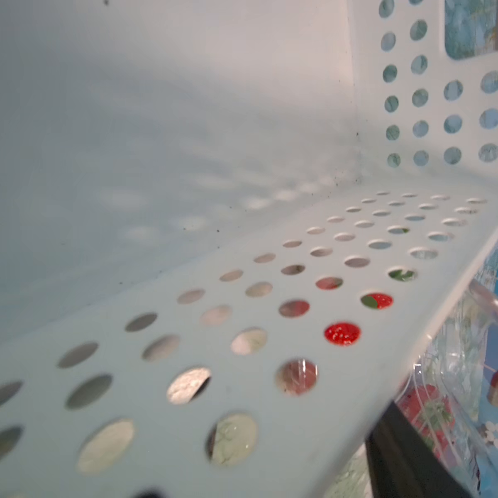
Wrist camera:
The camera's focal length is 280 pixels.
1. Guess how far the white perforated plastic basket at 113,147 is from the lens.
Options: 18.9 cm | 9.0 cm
9.0 cm
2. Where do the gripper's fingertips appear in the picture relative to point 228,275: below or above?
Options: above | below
below
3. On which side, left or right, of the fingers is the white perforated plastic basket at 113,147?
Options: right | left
left
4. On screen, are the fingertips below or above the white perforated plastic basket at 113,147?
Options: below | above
below
